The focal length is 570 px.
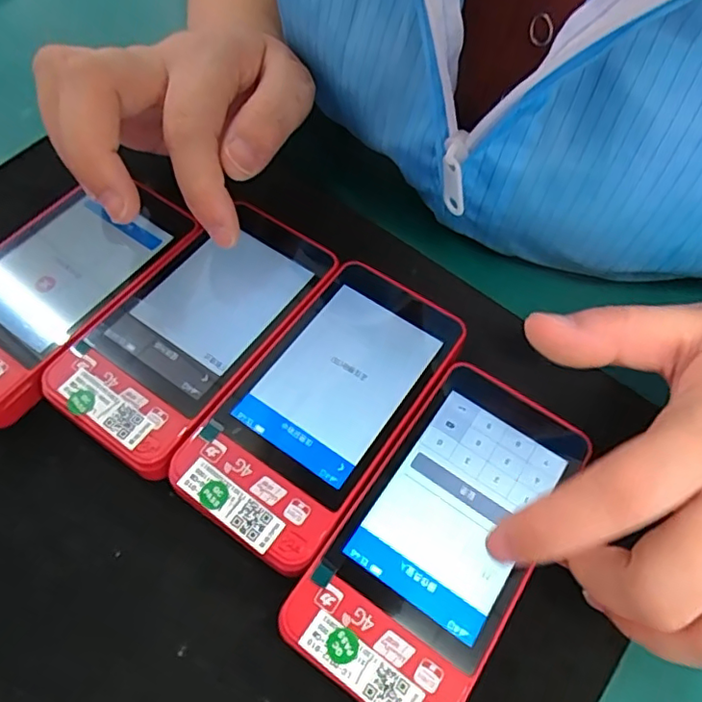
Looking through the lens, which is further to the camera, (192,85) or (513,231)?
(513,231)

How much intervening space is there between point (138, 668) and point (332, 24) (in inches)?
9.79

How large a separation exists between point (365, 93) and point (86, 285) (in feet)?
0.523

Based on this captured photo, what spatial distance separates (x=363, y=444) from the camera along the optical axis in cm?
20.7

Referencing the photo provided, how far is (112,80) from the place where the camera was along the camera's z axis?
0.647 feet

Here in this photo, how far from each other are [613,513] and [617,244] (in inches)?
4.57

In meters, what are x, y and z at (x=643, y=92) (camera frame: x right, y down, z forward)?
(0.093, -0.082, 0.179)

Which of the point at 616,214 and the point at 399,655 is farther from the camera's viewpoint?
the point at 616,214

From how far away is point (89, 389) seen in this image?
0.211 meters

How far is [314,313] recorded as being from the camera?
232mm

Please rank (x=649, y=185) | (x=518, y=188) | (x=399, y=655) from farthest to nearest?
(x=518, y=188) → (x=649, y=185) → (x=399, y=655)

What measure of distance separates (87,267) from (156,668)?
0.180m

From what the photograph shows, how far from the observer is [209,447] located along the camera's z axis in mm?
201

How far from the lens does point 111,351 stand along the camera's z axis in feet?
0.721

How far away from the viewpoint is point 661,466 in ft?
0.500

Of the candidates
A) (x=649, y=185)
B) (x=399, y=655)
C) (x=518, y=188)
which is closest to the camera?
(x=399, y=655)

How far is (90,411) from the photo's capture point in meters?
0.206

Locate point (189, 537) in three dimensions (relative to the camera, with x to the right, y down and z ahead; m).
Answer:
(-0.058, 0.067, 0.205)

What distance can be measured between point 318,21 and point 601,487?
0.206m

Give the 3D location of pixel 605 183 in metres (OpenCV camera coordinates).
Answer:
(0.090, -0.060, 0.202)

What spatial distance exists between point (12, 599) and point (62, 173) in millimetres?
205

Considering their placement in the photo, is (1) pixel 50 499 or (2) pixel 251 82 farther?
(2) pixel 251 82

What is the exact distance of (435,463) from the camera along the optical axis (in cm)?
20.5
